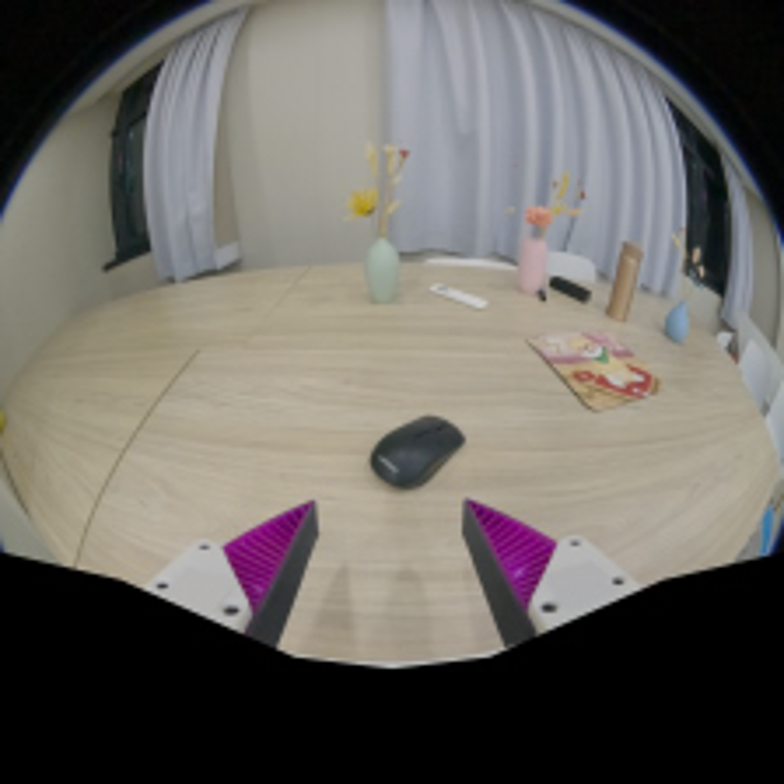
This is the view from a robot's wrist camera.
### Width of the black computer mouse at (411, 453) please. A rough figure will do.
I'd estimate 2 inches.

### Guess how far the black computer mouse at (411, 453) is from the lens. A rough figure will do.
About 11 inches.

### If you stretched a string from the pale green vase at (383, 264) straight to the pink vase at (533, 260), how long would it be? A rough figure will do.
Around 15 inches.

